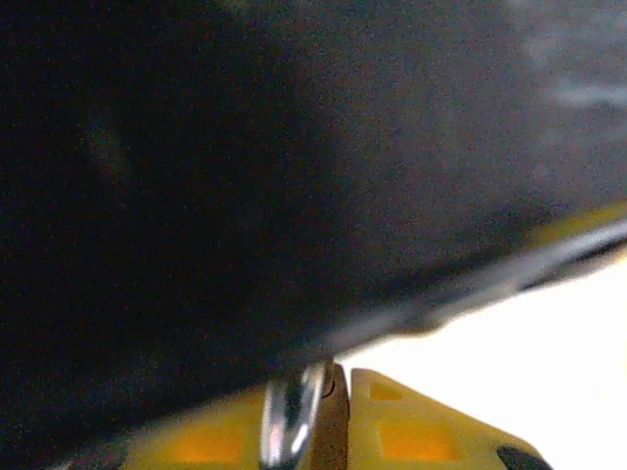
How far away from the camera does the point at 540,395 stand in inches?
6.36

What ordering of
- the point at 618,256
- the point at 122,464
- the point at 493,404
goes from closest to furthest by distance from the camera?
1. the point at 122,464
2. the point at 493,404
3. the point at 618,256

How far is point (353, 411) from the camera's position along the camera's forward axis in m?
0.07

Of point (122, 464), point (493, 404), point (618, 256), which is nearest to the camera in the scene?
point (122, 464)

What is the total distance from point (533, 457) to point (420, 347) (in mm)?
70

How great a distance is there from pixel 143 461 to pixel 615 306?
0.20 meters

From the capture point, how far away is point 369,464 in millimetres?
61

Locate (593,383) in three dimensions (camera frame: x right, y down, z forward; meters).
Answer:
(0.110, 0.058, 0.181)

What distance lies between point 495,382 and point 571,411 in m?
0.05

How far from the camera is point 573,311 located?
0.587ft

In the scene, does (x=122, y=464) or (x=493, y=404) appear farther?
(x=493, y=404)

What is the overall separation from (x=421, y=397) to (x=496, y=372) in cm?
8.2

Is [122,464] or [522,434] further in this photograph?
[522,434]

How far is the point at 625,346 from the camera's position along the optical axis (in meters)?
0.20

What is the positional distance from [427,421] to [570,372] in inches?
5.10

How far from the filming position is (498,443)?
0.07 metres

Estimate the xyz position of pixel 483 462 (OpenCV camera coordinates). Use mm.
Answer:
(22, 30, 61)

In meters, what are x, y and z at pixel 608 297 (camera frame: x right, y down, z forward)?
(0.125, 0.026, 0.195)

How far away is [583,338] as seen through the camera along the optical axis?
0.18 m

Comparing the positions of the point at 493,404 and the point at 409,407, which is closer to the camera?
the point at 409,407

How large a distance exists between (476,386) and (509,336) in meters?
0.02

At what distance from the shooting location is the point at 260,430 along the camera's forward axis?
6.9 cm

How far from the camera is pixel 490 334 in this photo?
0.491 ft
